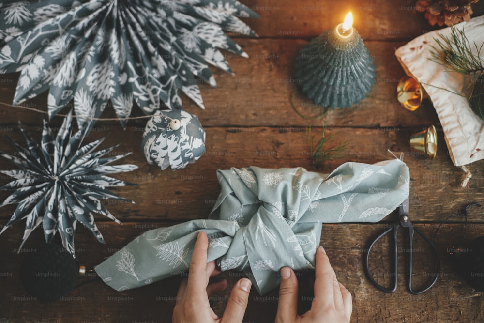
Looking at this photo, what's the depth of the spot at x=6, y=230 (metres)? Around 0.456 m.
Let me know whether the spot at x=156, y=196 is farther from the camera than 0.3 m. Yes.
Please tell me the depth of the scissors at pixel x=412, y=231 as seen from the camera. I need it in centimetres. Around 44.8 cm.
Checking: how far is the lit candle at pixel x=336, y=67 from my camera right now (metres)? Around 0.435 m.
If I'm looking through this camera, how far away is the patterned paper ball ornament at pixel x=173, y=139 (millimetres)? Around 417 mm.
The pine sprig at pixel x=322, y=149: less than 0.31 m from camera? No.
